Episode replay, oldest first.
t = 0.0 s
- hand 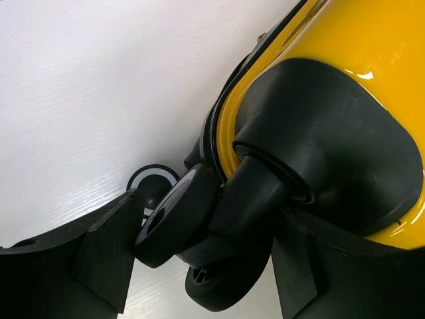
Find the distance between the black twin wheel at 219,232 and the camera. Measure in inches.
4.2 inches.
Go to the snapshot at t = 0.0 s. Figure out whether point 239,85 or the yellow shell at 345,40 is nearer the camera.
The yellow shell at 345,40.
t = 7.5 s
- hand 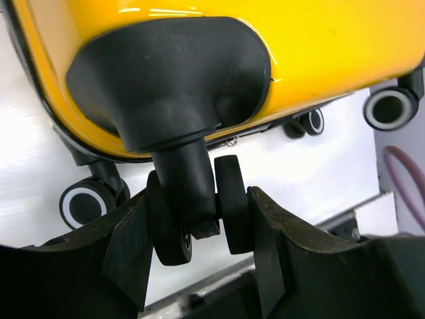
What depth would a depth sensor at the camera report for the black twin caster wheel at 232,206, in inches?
4.7 inches.
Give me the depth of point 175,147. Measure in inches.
4.1 inches.
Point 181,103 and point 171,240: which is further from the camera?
Point 171,240.
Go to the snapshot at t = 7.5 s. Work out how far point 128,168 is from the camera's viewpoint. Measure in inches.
12.7 inches.
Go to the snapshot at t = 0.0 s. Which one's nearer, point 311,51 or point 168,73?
Point 311,51.
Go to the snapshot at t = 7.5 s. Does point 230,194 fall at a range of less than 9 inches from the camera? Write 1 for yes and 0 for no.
1
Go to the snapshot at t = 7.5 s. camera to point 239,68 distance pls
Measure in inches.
4.3 inches.
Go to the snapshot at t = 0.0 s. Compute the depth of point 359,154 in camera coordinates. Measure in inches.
3.9 inches.
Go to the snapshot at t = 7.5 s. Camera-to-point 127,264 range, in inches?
3.7 inches.
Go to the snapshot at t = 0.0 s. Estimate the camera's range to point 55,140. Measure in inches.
10.7 inches.
